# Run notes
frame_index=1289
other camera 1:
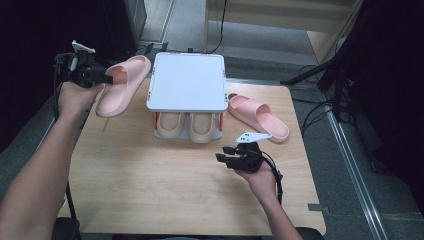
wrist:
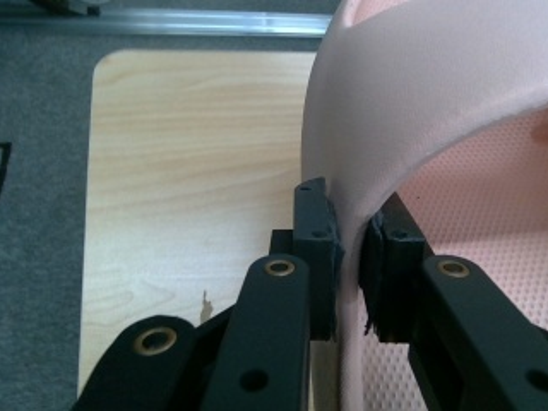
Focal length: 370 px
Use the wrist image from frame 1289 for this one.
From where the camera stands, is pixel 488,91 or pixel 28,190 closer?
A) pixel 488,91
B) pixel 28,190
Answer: A
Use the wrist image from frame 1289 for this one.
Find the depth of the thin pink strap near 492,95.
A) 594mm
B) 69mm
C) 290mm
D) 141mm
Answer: B
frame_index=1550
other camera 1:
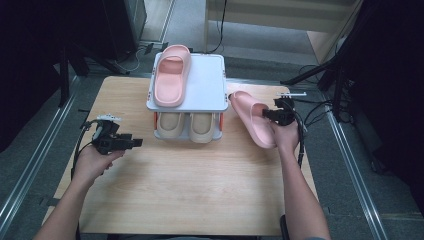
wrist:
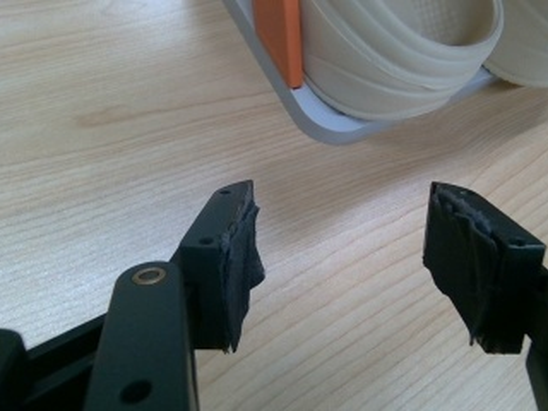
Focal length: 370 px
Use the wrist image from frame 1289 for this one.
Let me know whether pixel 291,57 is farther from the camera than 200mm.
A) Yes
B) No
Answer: A
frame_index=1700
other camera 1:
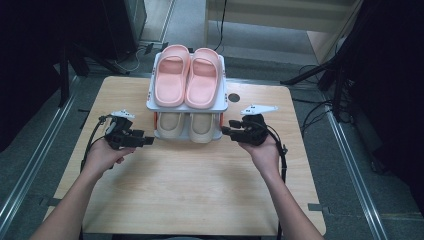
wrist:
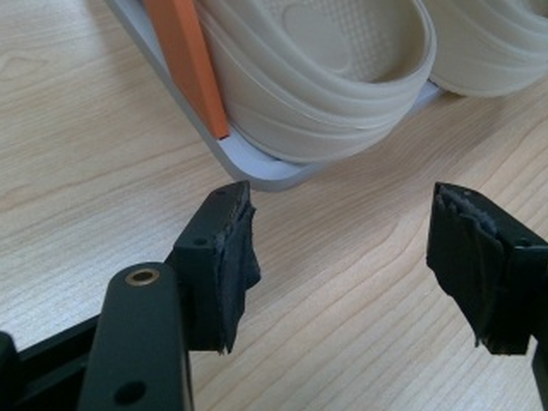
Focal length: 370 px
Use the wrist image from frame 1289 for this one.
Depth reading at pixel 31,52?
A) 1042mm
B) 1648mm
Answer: A
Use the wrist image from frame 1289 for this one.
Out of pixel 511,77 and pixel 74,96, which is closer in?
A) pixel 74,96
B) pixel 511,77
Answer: B
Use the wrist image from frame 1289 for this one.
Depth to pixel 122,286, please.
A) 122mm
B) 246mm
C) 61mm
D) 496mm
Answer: B
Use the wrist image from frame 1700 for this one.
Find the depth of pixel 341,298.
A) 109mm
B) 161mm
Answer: B
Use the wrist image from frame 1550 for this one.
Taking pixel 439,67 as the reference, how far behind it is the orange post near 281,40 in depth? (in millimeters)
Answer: 23mm
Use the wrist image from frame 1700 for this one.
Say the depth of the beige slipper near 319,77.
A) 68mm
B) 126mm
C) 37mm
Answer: B
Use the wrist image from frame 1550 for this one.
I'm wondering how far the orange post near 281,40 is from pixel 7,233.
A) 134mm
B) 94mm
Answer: A
